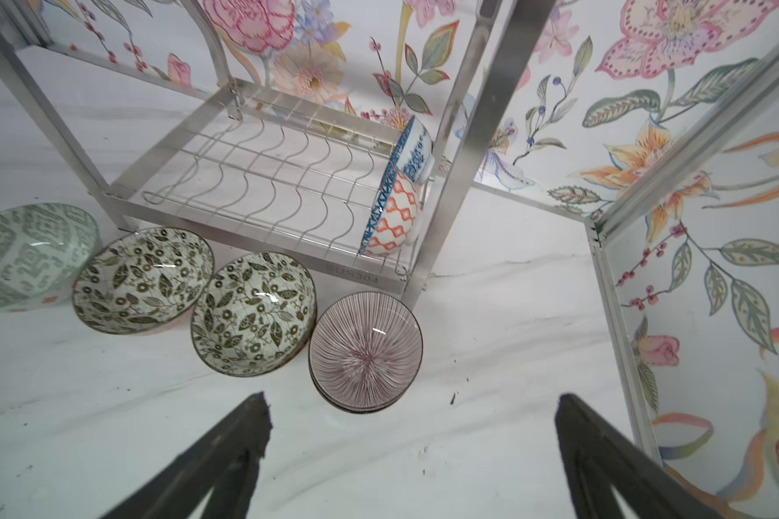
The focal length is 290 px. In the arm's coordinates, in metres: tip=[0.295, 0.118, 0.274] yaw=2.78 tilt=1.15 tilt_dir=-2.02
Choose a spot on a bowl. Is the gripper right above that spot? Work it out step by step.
Bowl: at (144, 279)
Going straight down, the gripper lands at: (355, 465)
Error right in the image ≈ -0.259 m
Error up in the image ≈ 0.162 m
Image right, in the arm's axes = (cos(yaw), sin(yaw)) = (cos(2.78), sin(2.78)) = (-0.935, 0.354)
Image up, in the arm's axes = (-sin(yaw), cos(yaw)) = (-0.354, -0.935)
Move = error right × image right + error up × image up = -0.259 × (-0.935, 0.354) + 0.162 × (-0.354, -0.935) = (0.185, -0.243) m
Goal = tip + move = (0.295, 0.118) + (0.185, -0.243) = (0.480, -0.125) m
Length of the move = √(0.185² + (-0.243)²) = 0.305 m
Lined up (within 0.02 m)? 0.305 ≥ 0.02, so no
